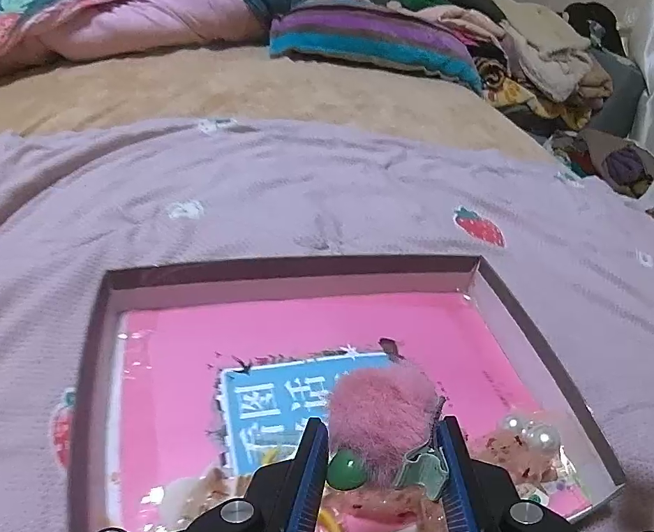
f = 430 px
For this image, determine the depth of the spot at x=59, y=354. Use inches.
Roughly 9.8 in.
For this image, determine the depth of the spot at x=145, y=465. Use inches.
Roughly 8.2 in.
For this image, determine the depth of the spot at x=258, y=329. Use inches.
Roughly 11.8 in.
For this image, determine the depth of the spot at x=308, y=64. Use inches.
Roughly 39.7 in.
For this image, determine the depth of the spot at x=469, y=204. Use inches.
Roughly 19.9 in.
For this image, determine the depth of the spot at x=96, y=216. Use inches.
Roughly 14.3 in.
For this image, determine the depth of the spot at x=202, y=10. Use inches.
Roughly 39.0 in.
What distance is there between the spot at x=145, y=465 and the spot at x=59, y=354, in inches?
Roughly 4.1 in.
